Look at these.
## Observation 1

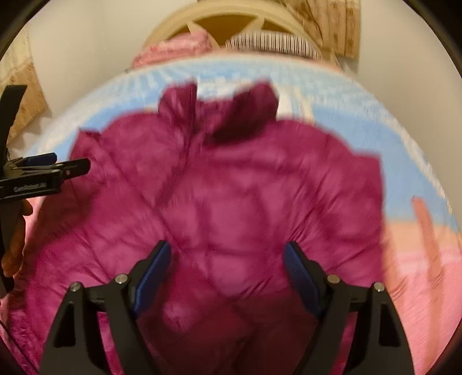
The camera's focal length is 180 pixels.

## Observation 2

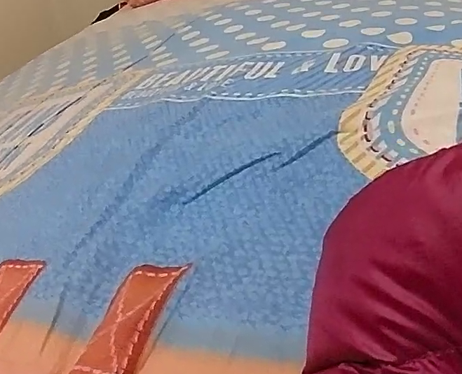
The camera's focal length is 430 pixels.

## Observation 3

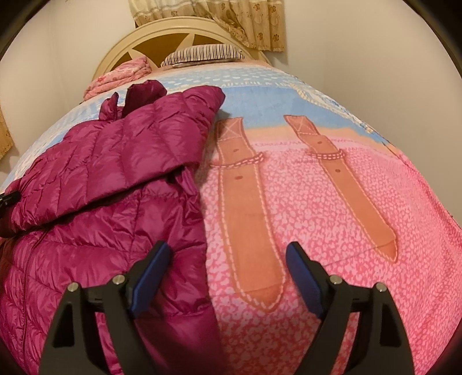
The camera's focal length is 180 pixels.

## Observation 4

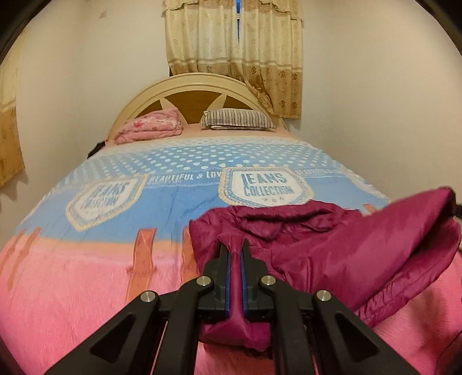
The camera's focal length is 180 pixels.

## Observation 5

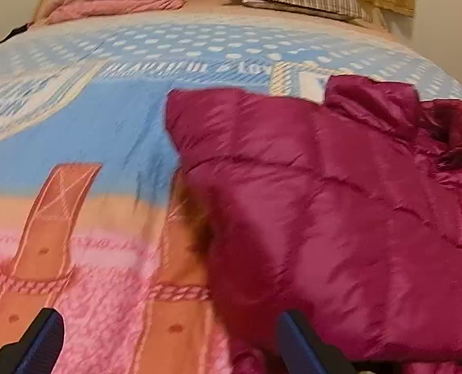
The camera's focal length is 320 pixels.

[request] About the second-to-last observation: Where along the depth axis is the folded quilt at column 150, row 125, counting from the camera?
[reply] about 50.1 inches
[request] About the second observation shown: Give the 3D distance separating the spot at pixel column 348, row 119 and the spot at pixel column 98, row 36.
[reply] about 31.9 inches
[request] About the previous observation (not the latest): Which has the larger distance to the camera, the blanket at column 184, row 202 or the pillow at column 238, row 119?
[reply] the pillow
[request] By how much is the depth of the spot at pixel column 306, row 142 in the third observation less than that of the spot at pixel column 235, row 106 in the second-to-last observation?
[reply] 58.7 inches
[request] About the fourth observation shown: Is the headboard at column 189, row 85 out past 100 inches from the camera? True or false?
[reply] false
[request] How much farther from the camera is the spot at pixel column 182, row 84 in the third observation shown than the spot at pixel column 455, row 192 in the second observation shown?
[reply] 17.0 inches
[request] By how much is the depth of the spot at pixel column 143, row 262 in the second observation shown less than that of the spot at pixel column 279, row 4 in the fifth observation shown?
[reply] 37.9 inches
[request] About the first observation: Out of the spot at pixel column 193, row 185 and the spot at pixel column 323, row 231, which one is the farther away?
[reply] the spot at pixel column 193, row 185
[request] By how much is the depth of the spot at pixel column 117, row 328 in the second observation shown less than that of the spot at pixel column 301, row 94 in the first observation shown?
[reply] 5.7 inches
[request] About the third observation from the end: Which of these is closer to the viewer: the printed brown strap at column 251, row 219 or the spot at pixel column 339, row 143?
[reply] the printed brown strap at column 251, row 219
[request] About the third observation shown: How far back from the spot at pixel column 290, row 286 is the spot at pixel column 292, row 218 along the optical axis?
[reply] about 1.5 inches
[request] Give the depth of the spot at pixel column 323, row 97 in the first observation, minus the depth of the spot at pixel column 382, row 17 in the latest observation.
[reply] -44.6 inches
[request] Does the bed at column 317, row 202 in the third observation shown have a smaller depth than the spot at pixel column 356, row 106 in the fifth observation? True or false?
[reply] true
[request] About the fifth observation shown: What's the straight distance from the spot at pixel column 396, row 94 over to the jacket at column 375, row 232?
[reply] about 9.6 inches
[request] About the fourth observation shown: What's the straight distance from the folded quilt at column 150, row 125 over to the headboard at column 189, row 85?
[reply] about 24.8 inches
